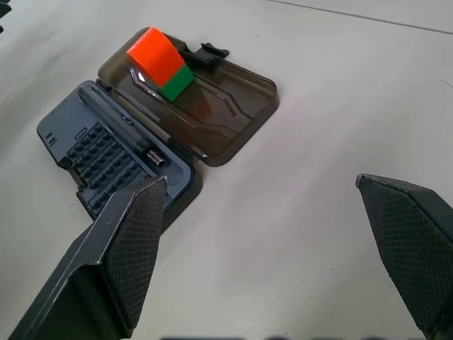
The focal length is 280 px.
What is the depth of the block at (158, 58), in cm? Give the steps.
Actual span ≈ 4.0 cm
Endpoints: (139, 39), (174, 74)
Span in pixels = √((174 − 139)² + (74 − 39)²) = 49 px
Distance = focal length × actual span ÷ span in pixels = 280 × 4.0 ÷ 49 = 22.9 cm
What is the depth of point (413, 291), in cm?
7.2
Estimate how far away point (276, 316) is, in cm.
15.3
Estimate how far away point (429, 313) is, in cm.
6.7
